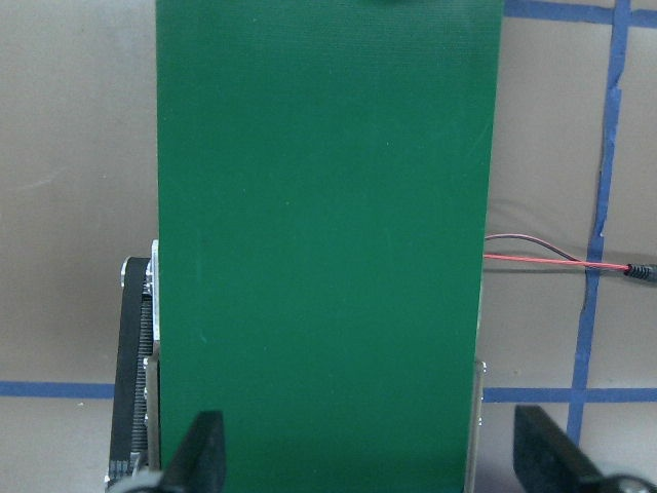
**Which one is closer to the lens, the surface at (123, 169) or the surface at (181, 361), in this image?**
The surface at (181, 361)

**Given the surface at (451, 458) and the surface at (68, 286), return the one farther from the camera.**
The surface at (68, 286)

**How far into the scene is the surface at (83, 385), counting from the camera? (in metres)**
0.296 m

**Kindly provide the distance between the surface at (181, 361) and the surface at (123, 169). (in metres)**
0.125 m

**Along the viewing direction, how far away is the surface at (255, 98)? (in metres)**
0.207 m

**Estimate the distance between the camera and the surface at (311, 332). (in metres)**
0.223 m

